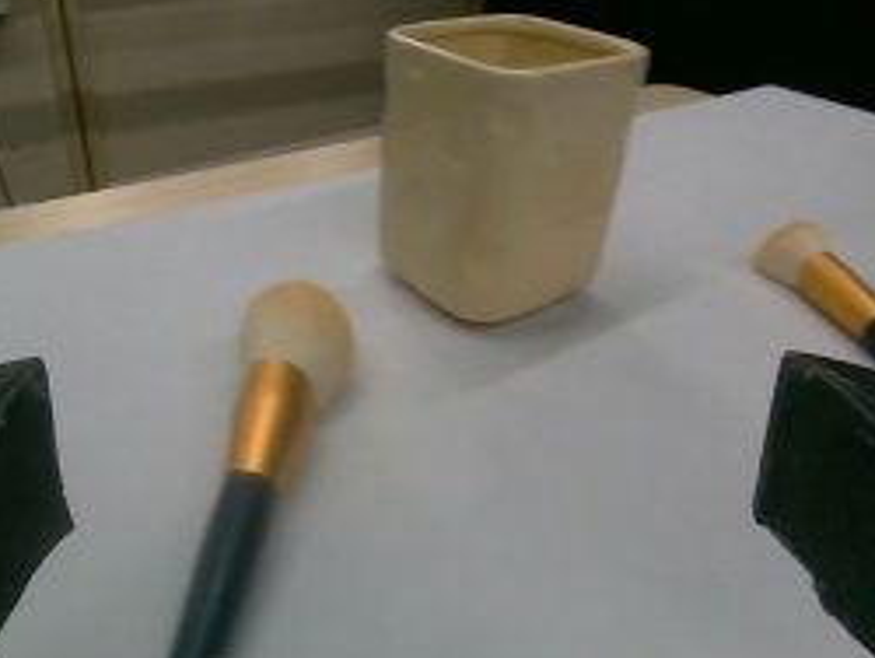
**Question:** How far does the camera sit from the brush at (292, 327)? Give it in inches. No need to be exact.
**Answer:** Somewhere near 10 in.

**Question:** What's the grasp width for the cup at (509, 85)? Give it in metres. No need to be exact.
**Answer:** My estimate is 0.09 m.

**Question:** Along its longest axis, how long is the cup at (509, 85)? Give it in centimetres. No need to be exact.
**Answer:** Probably 14 cm.

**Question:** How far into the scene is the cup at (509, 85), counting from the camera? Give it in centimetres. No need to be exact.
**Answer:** Approximately 26 cm.

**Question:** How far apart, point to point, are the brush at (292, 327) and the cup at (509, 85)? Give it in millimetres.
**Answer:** They're about 112 mm apart.

